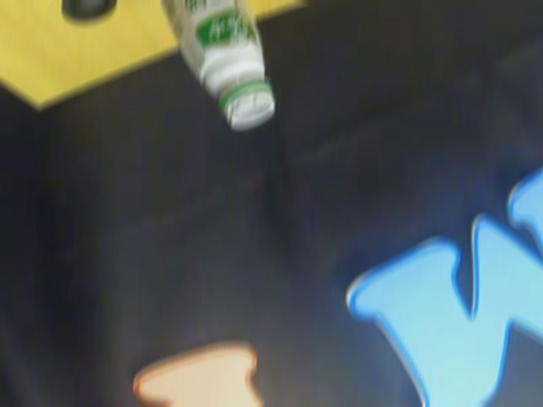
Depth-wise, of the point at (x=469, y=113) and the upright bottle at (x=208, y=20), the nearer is the upright bottle at (x=208, y=20).
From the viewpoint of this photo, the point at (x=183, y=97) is 54 cm away.
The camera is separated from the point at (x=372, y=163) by 52 cm.
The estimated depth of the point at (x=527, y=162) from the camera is 51 cm.
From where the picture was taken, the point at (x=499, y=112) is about 52 cm away.
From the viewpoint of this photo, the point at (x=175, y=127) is 54 cm away.
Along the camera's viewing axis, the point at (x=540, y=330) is 51 cm out.
